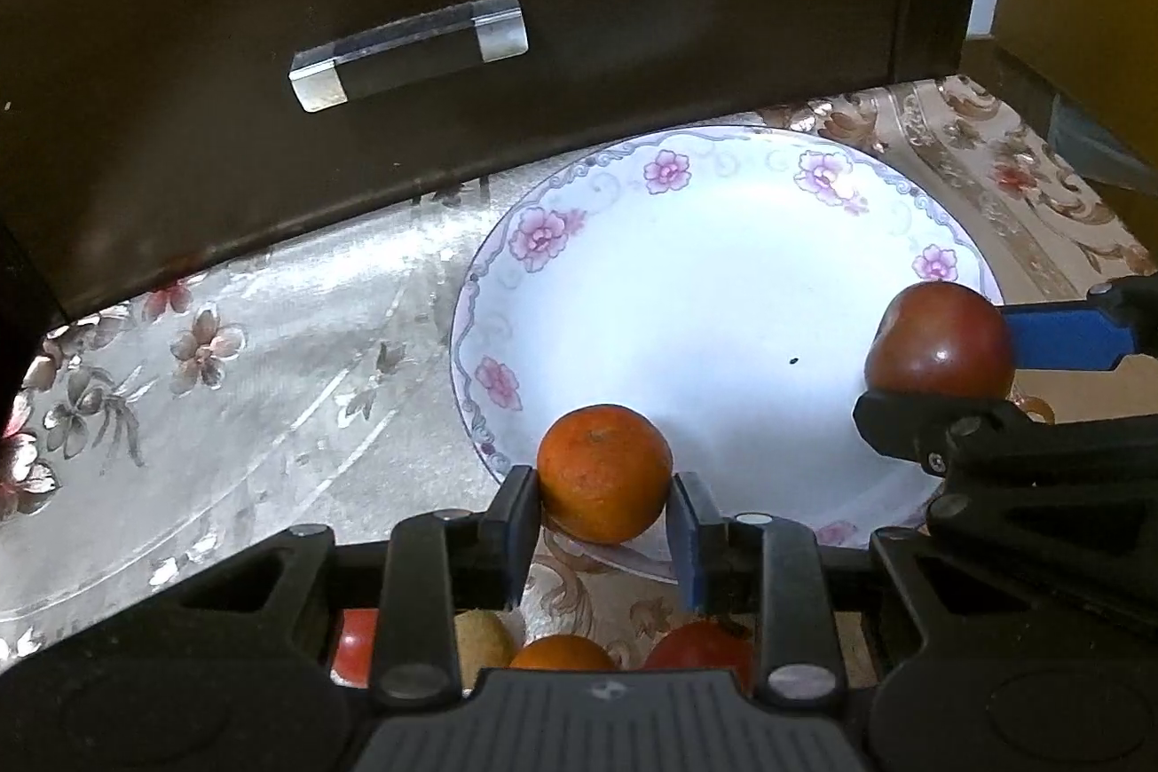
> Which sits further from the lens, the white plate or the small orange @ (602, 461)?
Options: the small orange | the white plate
the white plate
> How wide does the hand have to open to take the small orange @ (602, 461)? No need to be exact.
3 centimetres
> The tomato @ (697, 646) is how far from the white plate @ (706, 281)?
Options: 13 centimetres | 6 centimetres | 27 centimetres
13 centimetres
